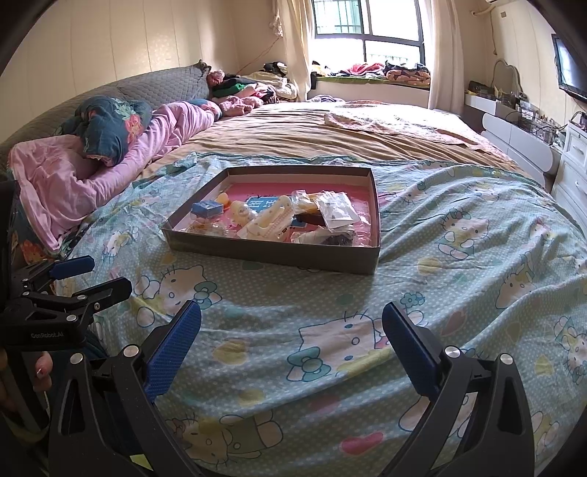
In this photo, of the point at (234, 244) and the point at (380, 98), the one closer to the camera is the point at (234, 244).
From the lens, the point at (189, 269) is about 28 centimetres away.
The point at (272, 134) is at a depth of 79 centimetres.
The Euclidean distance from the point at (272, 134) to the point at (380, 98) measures 223 centimetres.
